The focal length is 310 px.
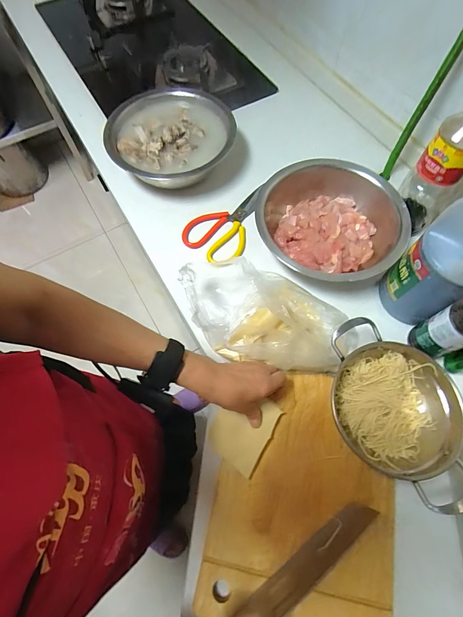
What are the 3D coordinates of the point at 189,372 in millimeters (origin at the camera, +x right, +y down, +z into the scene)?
(-51, 78, 382)

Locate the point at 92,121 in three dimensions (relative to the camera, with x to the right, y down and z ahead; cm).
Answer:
(-37.7, -51.0, 85.2)

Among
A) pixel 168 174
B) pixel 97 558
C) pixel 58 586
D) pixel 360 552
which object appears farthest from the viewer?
pixel 168 174

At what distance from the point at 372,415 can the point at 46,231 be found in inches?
69.28

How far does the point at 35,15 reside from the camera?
971 millimetres

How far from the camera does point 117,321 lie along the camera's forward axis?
0.354 m

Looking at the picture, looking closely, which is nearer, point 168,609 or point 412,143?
point 412,143

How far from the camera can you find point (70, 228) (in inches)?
64.83

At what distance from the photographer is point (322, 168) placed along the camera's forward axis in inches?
23.75

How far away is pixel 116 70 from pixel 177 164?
1.656 ft

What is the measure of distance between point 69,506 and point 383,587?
1.343 feet

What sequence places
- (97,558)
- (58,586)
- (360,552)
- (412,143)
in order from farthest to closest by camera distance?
(412,143) → (360,552) → (97,558) → (58,586)

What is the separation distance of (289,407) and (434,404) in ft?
0.713

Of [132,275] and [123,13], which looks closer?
[123,13]

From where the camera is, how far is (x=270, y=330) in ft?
1.710

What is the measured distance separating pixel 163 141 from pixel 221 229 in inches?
8.52

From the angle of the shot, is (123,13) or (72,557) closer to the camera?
(72,557)

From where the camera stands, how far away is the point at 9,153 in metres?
1.449

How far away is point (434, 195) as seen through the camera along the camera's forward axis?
62.0 centimetres

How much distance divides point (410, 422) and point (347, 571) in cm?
21.7

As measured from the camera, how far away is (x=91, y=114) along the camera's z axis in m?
0.855

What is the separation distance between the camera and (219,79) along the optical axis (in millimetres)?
821

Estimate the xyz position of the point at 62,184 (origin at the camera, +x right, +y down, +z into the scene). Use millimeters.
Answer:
(-888, -649, 1639)
